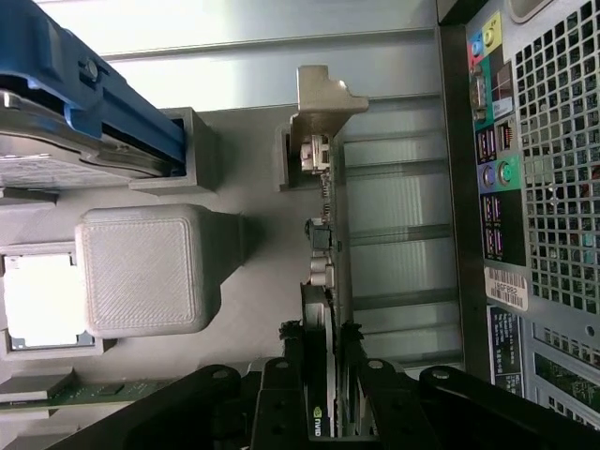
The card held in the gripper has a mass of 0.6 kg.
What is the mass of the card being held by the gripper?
The card held in the gripper has a mass of 0.6 kg.
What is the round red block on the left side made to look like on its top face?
The block on the left is actually grey and squarish with rounded corners, and its top face has a fine ridged texture.
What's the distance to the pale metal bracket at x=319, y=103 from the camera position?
0.098 m.
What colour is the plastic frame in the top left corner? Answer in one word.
Blue
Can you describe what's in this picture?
A black gripper holds a graphics card with a metal bracket upright above a grey surface, with a rounded grey block and a blue-framed part on the left and a computer case with coloured ports on the right.
